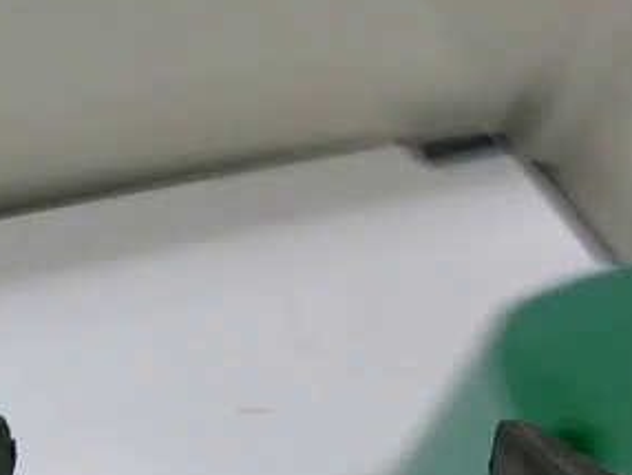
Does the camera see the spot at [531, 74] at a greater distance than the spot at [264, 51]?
Yes.
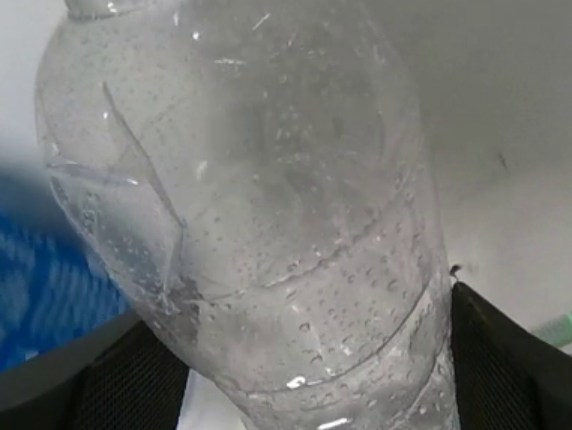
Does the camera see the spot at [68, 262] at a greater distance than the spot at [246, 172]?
Yes.
